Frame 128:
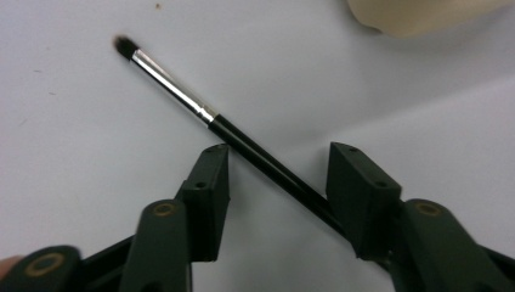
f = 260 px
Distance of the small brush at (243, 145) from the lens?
0.109 meters
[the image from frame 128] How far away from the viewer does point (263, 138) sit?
0.110 meters
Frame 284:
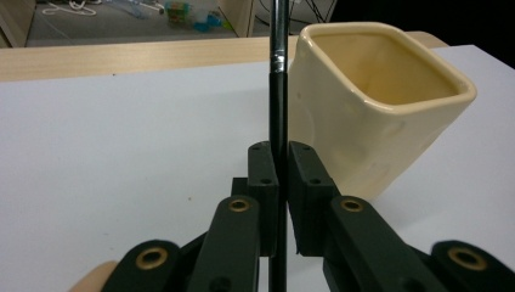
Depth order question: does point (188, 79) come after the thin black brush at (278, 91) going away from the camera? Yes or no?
yes
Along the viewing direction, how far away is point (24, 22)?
1.358 meters
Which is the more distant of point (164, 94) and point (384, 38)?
point (164, 94)
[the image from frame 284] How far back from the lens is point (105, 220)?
0.169 meters
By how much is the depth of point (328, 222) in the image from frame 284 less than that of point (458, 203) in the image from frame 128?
0.039 meters
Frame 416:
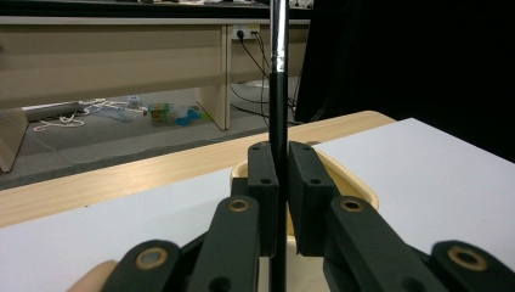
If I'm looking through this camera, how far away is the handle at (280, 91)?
0.094 meters
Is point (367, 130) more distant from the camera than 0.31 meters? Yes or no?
yes
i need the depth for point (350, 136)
0.470 meters
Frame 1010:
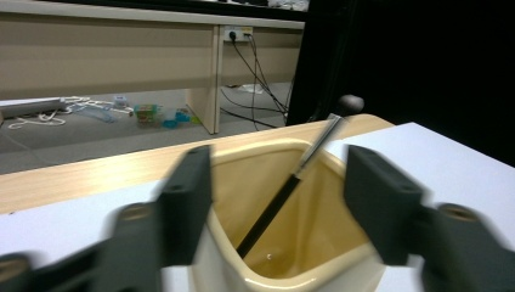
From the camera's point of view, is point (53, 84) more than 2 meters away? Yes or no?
no
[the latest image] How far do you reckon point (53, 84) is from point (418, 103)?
1.551 meters
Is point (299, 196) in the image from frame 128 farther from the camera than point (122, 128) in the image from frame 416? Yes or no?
no
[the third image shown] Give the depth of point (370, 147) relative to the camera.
0.441 meters
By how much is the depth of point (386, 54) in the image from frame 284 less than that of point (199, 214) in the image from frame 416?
0.106 meters
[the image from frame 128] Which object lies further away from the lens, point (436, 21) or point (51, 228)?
point (51, 228)
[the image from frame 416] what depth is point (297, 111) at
1.518 meters
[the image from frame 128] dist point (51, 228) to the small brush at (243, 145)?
0.088 meters
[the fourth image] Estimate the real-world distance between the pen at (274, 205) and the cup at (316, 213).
0.031 meters
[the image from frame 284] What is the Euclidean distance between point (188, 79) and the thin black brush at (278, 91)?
0.213 meters
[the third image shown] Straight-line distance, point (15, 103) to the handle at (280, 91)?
1.560 meters
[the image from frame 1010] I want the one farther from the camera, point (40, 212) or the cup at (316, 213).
point (40, 212)
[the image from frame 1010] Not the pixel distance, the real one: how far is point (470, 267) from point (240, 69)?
1.574 meters
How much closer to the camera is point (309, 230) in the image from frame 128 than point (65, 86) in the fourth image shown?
1.099 meters
